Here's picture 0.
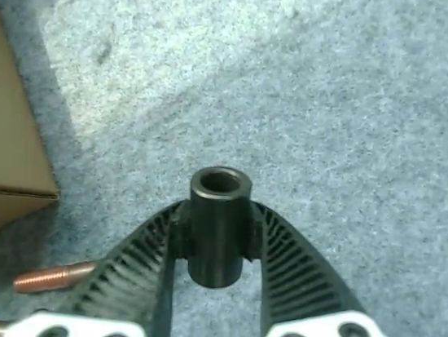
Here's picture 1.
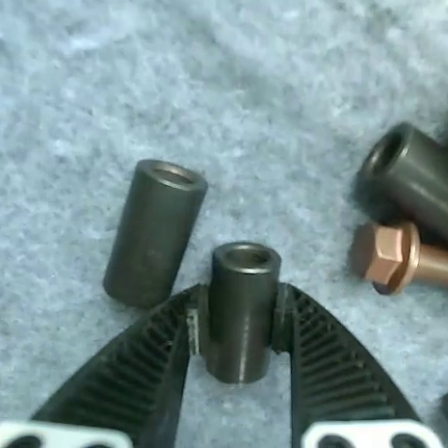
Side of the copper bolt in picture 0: left.
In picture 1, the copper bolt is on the right.
